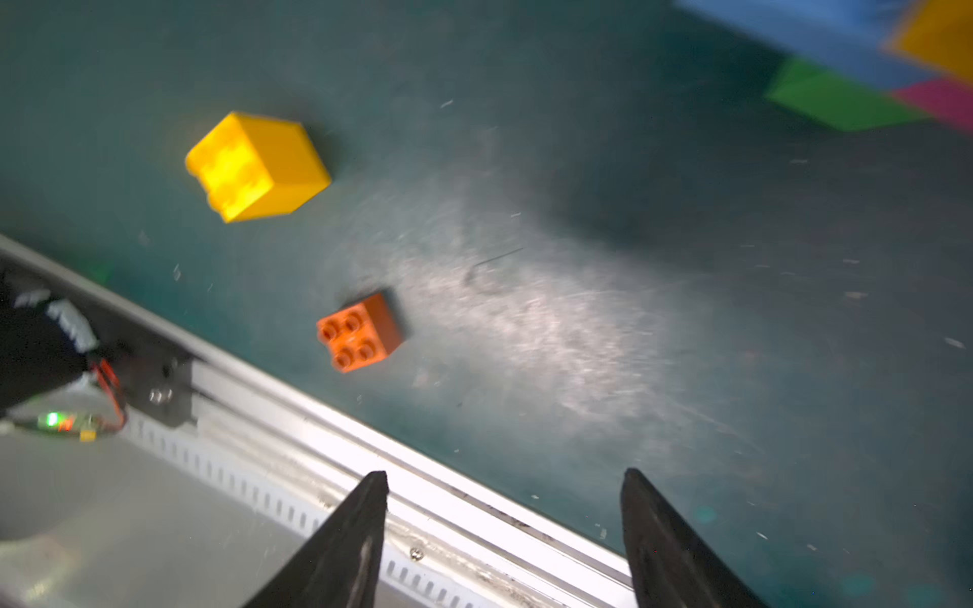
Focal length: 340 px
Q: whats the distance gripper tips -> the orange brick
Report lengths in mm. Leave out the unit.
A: 125
